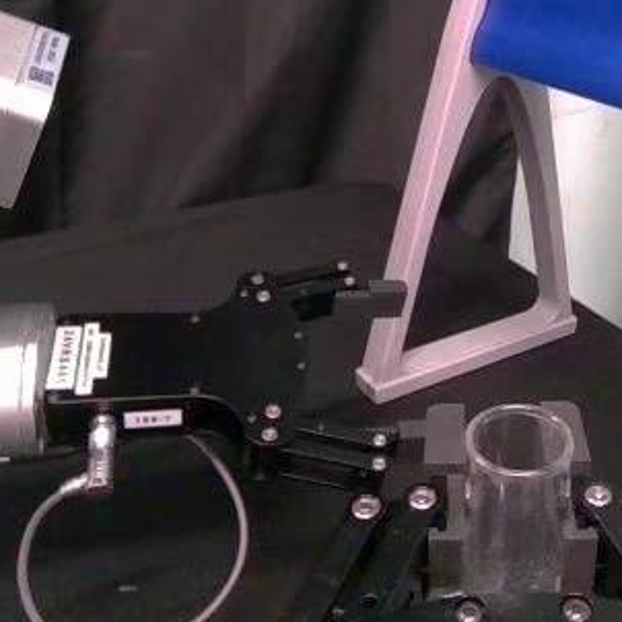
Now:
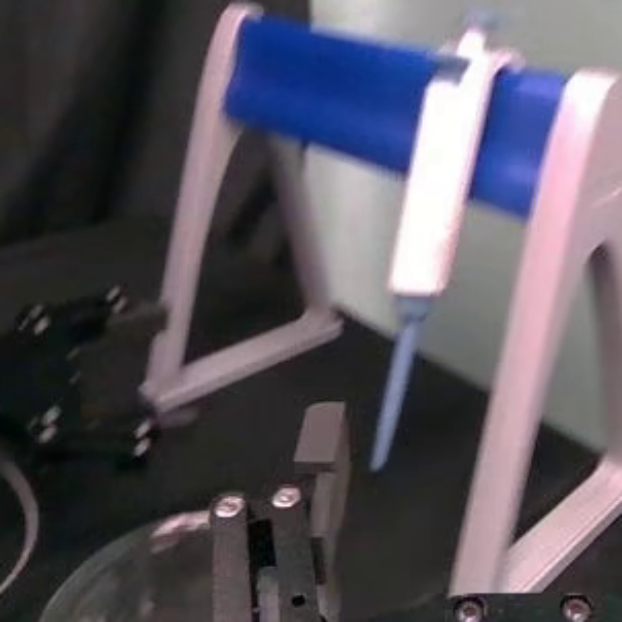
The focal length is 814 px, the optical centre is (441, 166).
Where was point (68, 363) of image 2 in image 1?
[295, 346]
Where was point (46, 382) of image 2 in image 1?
[267, 366]
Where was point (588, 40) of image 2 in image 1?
out of view
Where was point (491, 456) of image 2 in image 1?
out of view
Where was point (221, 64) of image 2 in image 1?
out of view
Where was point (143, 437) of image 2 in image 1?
[381, 448]
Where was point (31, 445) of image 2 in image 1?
[249, 443]
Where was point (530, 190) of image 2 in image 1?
out of view
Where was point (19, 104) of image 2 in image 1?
[236, 55]
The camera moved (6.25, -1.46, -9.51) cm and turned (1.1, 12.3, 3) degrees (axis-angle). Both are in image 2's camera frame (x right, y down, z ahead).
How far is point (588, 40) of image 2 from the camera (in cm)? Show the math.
Same point in image 1: out of view, so can't triangulate
Depth by eye ≈ 85.0 cm
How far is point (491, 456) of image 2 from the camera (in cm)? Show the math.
Same point in image 1: out of view, so can't triangulate
Depth by eye ≈ 38.7 cm
